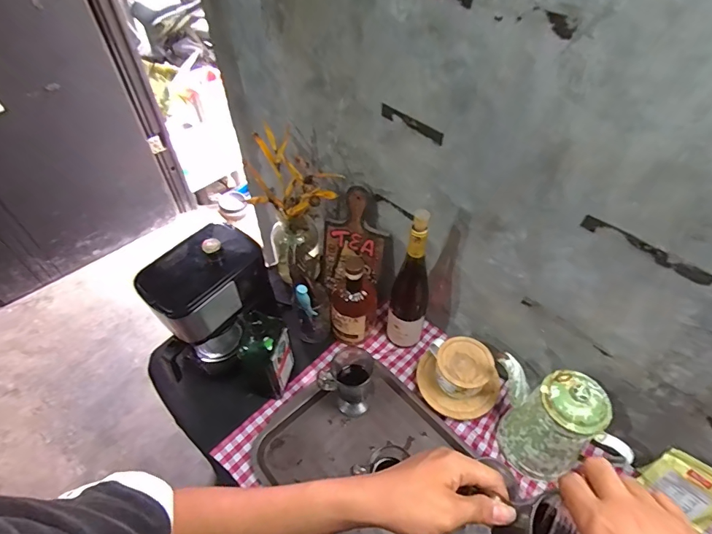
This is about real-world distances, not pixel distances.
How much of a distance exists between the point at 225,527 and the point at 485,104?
54.0cm

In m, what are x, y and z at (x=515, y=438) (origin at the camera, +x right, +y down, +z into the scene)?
(0.266, 0.287, 0.687)

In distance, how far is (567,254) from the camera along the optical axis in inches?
22.32

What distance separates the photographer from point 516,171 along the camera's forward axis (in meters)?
0.549

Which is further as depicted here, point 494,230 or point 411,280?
point 411,280

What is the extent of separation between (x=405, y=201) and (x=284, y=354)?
352mm

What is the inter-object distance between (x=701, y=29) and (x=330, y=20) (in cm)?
46.2

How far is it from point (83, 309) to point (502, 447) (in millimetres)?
1522

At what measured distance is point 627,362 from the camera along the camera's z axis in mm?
589

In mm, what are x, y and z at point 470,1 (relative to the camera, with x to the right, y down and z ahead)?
(130, -301, 467)

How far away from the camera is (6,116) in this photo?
1.102 metres

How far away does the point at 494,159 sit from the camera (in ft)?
1.844

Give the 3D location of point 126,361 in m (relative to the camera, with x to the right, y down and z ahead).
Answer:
(-0.816, 0.336, 1.463)

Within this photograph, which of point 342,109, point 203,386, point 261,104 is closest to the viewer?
point 342,109

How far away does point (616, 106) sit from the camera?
16.66 inches

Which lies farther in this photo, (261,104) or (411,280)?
(261,104)

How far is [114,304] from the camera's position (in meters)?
1.570

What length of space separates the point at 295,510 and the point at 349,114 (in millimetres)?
597

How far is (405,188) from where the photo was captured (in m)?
0.728

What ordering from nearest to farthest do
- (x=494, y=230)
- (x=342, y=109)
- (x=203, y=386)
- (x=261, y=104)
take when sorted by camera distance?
(x=494, y=230), (x=342, y=109), (x=203, y=386), (x=261, y=104)

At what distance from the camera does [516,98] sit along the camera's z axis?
492 mm

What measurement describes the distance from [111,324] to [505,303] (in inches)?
56.37

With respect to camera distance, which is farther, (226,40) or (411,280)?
(226,40)
